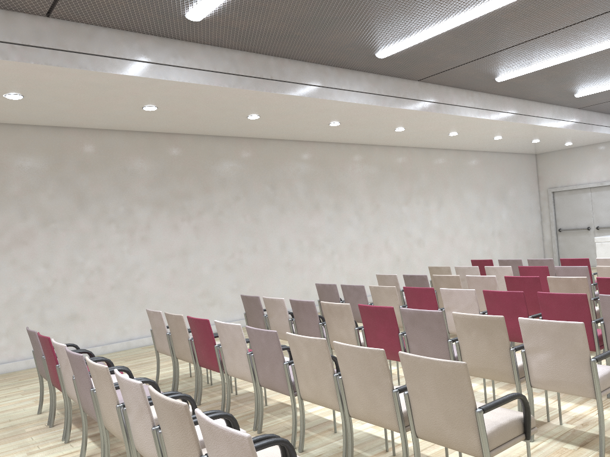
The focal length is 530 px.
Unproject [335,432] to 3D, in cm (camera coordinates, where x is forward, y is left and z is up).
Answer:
(417, -24, -161)

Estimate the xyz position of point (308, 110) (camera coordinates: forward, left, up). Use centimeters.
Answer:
(815, -5, 183)

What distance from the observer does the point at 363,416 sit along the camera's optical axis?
330cm

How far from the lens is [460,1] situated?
19.0ft

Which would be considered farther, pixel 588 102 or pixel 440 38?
pixel 588 102

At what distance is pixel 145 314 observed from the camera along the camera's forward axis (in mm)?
8601

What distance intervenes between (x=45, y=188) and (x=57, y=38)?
3.04 m

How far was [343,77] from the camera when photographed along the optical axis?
307 inches

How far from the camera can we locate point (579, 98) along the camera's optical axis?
11.1 m

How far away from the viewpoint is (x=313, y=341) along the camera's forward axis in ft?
11.7

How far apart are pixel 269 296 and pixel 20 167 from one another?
4.74 m

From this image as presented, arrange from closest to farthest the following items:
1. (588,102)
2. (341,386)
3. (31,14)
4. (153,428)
(153,428), (341,386), (31,14), (588,102)

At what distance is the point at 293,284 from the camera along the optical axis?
10.4m

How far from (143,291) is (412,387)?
6.53 meters

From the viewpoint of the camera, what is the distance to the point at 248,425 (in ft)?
14.8

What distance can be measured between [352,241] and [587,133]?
648cm

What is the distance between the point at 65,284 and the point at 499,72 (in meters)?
7.64

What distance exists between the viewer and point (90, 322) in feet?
26.5

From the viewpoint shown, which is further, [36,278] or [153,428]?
[36,278]

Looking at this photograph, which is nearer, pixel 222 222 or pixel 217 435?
pixel 217 435

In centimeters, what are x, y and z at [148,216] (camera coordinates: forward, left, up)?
(872, 259, 20)

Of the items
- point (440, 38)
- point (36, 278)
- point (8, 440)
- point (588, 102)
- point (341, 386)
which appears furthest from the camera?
point (588, 102)

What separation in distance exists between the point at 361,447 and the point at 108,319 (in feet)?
18.4
